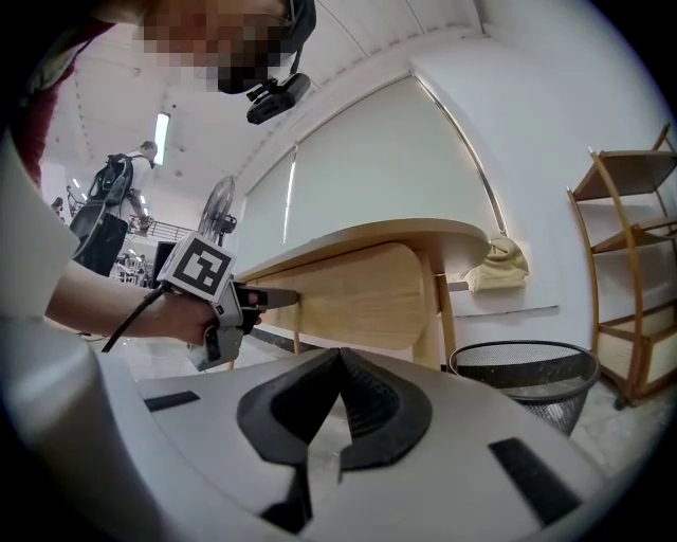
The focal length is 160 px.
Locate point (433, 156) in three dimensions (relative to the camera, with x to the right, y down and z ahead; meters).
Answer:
(0.589, -0.776, 0.848)

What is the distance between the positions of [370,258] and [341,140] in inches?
71.53

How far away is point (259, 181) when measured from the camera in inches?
101.41

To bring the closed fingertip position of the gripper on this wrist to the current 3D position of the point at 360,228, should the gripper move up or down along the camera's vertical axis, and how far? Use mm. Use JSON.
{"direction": "up", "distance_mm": 102}

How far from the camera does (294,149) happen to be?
1.972 metres

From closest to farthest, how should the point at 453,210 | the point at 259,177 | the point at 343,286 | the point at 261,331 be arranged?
the point at 343,286 < the point at 453,210 < the point at 261,331 < the point at 259,177

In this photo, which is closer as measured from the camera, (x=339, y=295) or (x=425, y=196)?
(x=339, y=295)

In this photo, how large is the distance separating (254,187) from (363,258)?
3.500 metres

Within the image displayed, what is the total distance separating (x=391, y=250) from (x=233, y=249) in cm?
336.6

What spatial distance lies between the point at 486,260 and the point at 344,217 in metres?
0.999

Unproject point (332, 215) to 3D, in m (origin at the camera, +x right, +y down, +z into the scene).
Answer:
(-0.102, -0.481, 1.302)

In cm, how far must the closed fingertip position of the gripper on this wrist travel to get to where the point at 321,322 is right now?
13.2

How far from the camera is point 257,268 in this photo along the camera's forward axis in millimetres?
363

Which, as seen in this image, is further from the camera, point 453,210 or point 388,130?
point 388,130

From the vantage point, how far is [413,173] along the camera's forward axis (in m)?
0.926

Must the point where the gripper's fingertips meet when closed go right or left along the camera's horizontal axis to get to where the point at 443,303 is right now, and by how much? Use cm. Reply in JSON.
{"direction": "right", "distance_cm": 30.6}

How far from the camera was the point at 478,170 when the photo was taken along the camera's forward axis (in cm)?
68.3

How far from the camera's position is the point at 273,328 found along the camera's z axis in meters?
1.263

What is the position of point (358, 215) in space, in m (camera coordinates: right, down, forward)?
(0.099, -0.424, 1.147)

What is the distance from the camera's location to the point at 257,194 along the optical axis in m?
2.499

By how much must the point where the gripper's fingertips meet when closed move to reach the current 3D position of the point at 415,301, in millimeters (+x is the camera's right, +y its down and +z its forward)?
(79, -23, 49)

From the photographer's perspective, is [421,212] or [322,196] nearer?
[421,212]

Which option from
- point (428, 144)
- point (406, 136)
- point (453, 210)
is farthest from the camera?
point (406, 136)

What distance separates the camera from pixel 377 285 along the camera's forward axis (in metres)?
0.182

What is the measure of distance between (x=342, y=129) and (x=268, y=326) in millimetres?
2158

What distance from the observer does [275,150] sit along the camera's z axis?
2.056 metres

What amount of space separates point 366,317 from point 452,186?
1.017 m
